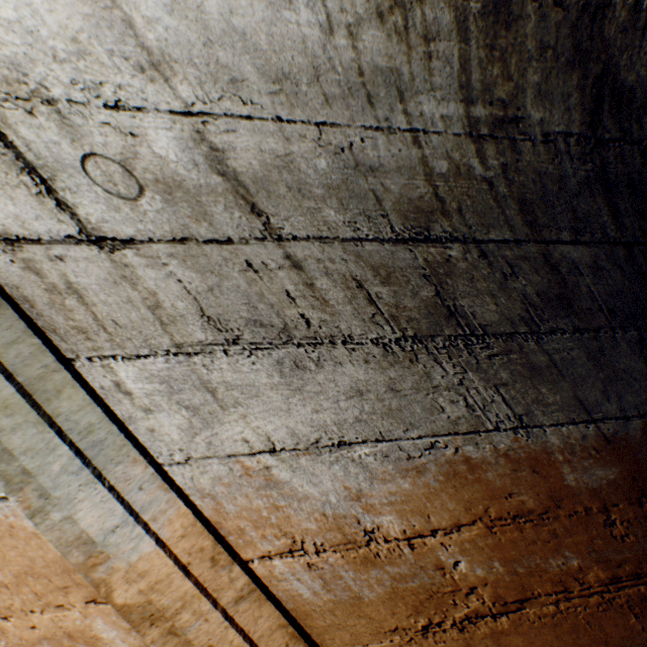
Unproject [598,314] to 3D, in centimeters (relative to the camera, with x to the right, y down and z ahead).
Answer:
(85, -3, 100)

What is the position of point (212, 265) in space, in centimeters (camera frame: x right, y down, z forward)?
(-27, -14, 80)

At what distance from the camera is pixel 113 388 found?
78cm

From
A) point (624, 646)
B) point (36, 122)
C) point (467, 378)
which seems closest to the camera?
point (36, 122)

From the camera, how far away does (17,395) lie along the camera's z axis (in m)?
0.69

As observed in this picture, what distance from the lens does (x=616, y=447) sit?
1.02 m

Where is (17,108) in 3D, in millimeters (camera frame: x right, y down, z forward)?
(-620, -435, 656)

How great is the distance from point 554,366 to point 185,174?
45.2 inches

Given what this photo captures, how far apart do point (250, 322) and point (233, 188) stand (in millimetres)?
328

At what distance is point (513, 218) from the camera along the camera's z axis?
0.92 metres

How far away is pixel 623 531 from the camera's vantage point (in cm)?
102

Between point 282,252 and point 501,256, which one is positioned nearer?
point 282,252

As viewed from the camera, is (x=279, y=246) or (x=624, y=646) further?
(x=624, y=646)

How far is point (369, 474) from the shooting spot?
88cm

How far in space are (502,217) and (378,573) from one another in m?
1.05

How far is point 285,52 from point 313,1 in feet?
0.32

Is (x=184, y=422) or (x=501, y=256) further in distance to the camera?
(x=501, y=256)

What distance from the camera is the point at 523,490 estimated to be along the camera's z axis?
3.16ft

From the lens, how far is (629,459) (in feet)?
3.36

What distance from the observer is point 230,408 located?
2.70 ft

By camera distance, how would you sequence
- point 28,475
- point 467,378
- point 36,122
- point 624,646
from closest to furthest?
point 36,122, point 28,475, point 467,378, point 624,646

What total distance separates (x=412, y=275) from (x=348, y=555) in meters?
0.78

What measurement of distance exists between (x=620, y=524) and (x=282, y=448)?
3.61ft
